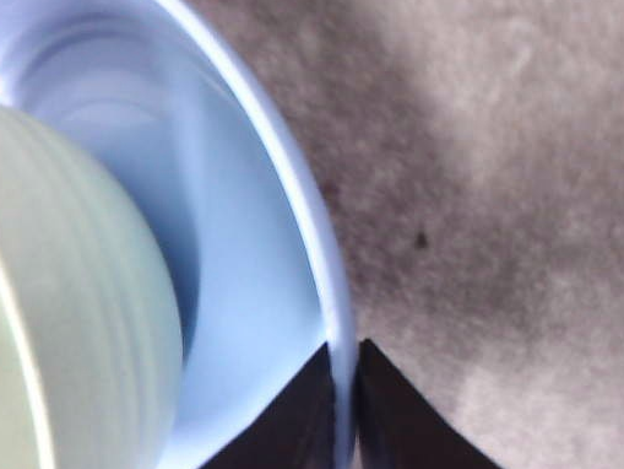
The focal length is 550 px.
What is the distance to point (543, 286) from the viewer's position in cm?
11.1

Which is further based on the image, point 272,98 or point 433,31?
point 272,98

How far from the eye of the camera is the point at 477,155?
0.112 metres

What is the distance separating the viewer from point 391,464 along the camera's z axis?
79mm

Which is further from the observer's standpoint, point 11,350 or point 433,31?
point 11,350

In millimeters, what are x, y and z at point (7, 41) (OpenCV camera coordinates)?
(-90, -57, 170)

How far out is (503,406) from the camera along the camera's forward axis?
121 millimetres

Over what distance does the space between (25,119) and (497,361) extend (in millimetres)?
119

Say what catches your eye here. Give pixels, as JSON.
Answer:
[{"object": "blue plate", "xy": [251, 118]}]

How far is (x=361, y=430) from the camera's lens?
0.359 ft

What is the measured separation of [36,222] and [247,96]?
4.7 cm

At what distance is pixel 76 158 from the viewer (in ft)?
0.438

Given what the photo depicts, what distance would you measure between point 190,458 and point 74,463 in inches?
3.10

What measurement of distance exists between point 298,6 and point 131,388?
91mm

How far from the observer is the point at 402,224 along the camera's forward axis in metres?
0.125

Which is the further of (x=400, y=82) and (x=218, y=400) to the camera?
(x=218, y=400)

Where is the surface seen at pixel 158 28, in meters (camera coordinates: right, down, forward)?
(-0.039, -0.052, 0.143)

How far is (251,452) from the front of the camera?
7.9 centimetres
